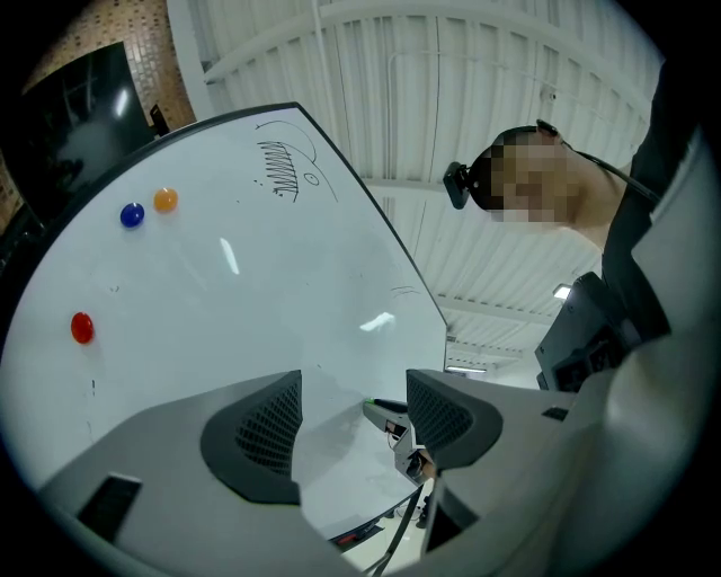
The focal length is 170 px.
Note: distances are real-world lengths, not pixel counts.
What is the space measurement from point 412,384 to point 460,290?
275.9cm

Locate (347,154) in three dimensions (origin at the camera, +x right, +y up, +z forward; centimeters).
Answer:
(-10.0, 120.8, 132.1)

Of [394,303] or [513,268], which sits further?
[513,268]

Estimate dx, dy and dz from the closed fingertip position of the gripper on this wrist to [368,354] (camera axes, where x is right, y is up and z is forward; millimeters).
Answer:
(14, -90, 236)

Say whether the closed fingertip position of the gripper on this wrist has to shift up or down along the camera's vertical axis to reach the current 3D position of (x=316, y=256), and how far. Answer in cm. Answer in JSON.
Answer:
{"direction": "up", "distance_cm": 10.7}

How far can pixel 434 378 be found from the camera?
0.07 metres

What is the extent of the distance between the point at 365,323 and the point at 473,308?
284.2 centimetres

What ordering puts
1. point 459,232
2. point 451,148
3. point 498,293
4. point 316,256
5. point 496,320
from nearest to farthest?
point 316,256
point 451,148
point 459,232
point 498,293
point 496,320

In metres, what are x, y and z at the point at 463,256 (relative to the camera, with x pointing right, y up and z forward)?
(1.286, 0.378, 1.876)

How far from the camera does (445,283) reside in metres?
2.36

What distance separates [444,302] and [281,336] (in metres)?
2.83

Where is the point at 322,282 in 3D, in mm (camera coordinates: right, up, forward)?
(-62, 8, 289)

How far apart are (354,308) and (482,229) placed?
188.3 centimetres

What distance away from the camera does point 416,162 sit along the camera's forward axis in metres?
1.24

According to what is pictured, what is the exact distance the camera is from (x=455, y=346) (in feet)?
12.51

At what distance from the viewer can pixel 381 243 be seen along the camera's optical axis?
472mm

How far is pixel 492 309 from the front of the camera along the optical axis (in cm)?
239.8

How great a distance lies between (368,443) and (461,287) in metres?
2.58

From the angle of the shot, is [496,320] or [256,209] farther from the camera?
[496,320]

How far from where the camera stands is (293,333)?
232 millimetres

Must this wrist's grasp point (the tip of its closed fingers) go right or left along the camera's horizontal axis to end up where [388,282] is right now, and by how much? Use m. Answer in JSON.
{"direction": "right", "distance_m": 0.073}

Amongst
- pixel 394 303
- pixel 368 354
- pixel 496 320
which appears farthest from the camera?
pixel 496 320

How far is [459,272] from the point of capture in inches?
82.97

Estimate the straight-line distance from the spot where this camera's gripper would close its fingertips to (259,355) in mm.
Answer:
157

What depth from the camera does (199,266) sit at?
0.15 m

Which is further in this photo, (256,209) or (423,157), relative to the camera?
(423,157)

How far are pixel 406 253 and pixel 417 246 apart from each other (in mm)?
1524
